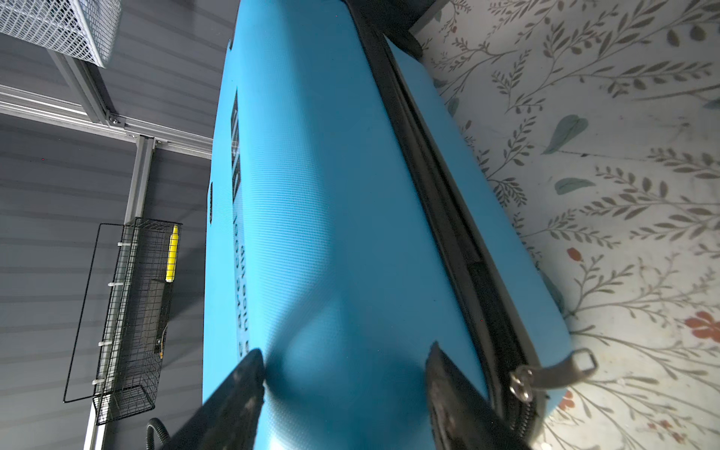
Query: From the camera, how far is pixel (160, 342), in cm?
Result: 53.2 centimeters
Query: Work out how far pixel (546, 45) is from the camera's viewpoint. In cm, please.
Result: 21.3 centimeters
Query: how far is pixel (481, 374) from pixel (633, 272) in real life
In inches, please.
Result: 5.3 inches
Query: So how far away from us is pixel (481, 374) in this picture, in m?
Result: 0.110 meters
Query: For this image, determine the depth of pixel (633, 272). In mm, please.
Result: 158 millimeters
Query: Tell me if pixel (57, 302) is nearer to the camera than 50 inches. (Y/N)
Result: Y
